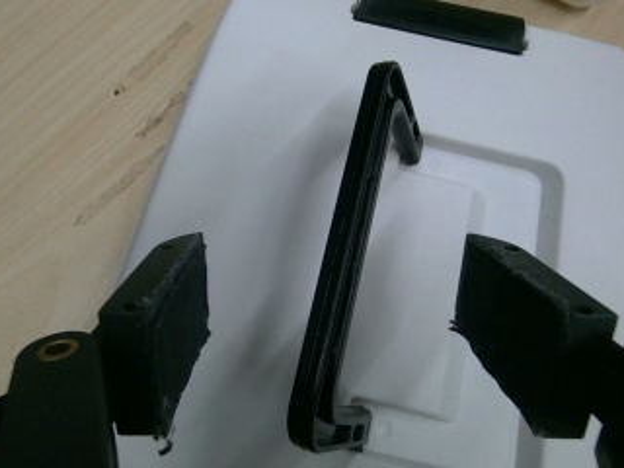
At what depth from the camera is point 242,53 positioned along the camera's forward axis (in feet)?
0.552

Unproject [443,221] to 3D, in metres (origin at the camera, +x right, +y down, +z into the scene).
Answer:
(0.047, -0.005, 0.153)

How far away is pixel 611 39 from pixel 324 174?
0.549ft

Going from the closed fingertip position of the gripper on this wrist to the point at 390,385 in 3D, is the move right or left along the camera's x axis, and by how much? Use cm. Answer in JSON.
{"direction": "right", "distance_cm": 2.0}

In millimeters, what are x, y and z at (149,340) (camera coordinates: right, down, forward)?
(-27, 18, 69)

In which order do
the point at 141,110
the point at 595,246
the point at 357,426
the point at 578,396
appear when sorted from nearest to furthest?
1. the point at 578,396
2. the point at 357,426
3. the point at 595,246
4. the point at 141,110

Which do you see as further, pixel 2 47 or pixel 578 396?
pixel 2 47

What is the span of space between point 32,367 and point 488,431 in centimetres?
13.0

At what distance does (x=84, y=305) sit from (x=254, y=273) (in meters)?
0.073

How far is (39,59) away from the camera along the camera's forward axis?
0.192 metres

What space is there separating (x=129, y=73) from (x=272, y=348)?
143 millimetres

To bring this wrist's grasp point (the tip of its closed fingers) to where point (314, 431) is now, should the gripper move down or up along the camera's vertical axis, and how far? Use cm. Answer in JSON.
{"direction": "down", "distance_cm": 3.7}

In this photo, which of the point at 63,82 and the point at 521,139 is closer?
the point at 521,139

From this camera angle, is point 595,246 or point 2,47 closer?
point 595,246

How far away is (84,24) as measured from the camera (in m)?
0.198

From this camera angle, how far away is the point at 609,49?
0.575 feet

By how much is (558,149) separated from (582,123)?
1.5cm

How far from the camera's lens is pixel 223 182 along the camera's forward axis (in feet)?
0.504

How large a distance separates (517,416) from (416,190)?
0.269 feet

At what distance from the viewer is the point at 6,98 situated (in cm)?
18.6

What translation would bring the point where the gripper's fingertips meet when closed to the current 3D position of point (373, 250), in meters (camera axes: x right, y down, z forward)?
(0.016, -0.002, 0.035)

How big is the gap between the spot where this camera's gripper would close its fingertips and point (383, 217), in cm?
4.5

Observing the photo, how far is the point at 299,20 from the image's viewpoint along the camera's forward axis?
0.173m

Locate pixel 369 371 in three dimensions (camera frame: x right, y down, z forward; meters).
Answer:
(0.018, 0.044, 0.137)

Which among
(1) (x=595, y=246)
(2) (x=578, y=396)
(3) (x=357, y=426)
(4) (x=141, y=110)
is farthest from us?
(4) (x=141, y=110)

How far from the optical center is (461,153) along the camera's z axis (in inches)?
6.44

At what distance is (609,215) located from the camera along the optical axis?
0.157 metres
